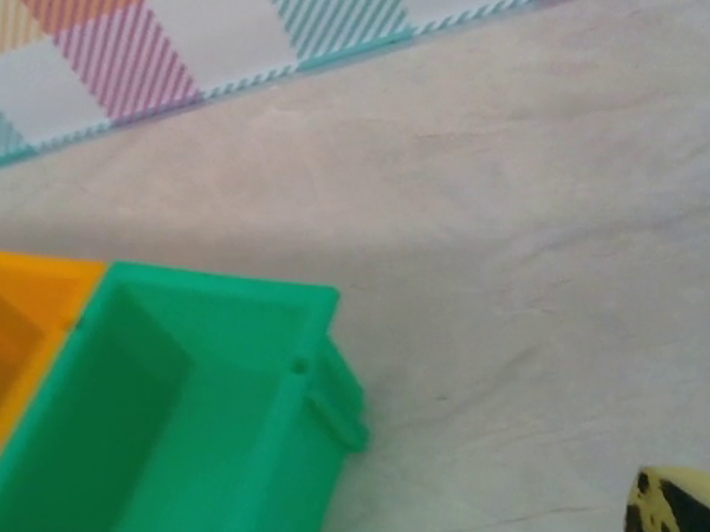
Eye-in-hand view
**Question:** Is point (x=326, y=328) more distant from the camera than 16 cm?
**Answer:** yes

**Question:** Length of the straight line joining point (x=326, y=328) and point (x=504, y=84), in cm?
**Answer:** Straight line: 23.1 cm.

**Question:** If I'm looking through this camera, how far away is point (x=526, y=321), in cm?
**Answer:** 31.1 cm, roughly.

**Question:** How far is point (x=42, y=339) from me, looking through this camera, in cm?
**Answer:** Looks like 39.6 cm.

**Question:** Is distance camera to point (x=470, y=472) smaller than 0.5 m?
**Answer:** yes

